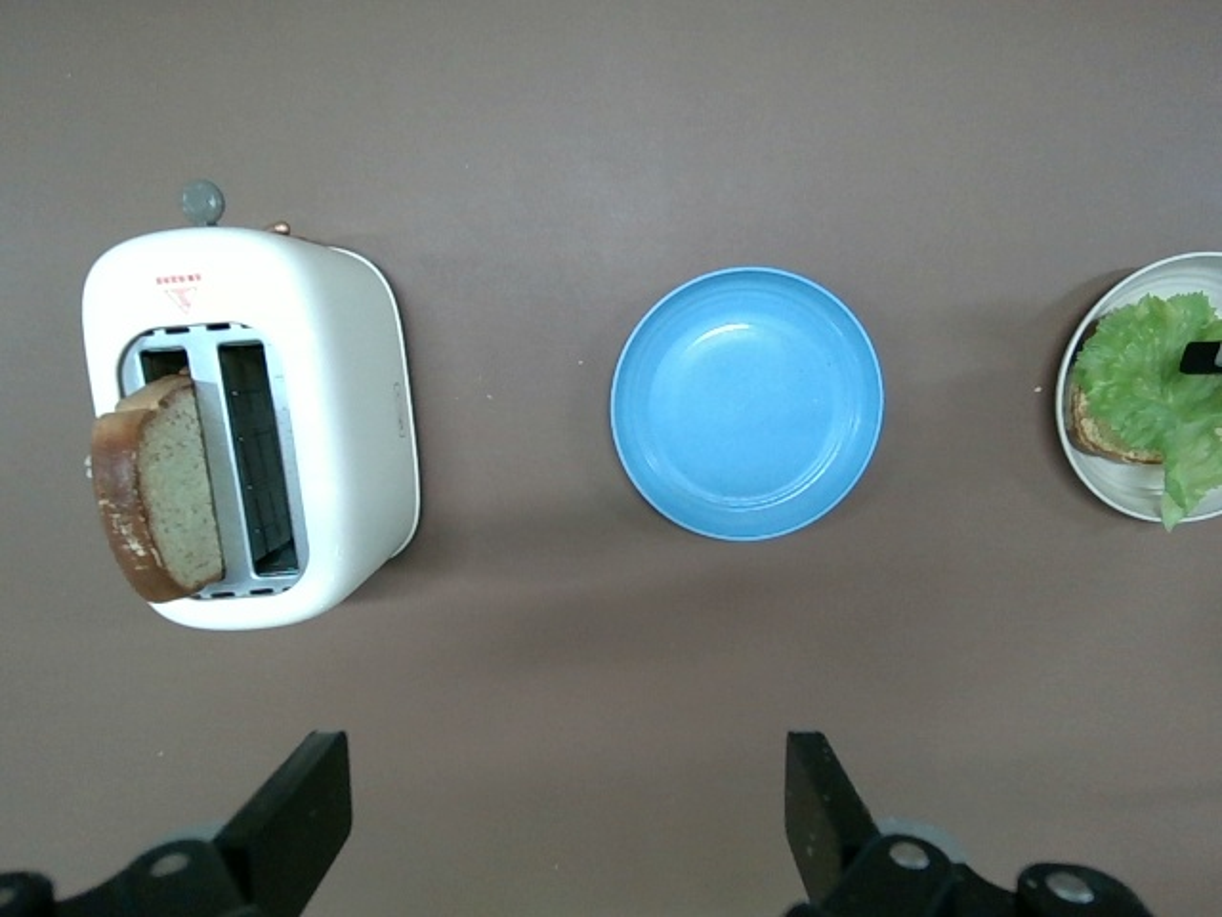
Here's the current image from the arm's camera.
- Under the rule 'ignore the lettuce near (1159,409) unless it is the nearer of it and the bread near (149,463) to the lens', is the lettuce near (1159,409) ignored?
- yes
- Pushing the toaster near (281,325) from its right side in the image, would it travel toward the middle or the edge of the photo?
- the edge
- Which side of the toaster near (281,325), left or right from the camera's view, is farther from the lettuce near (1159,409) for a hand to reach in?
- left
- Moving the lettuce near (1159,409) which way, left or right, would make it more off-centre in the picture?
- right
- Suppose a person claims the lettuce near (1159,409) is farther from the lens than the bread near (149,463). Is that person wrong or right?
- right
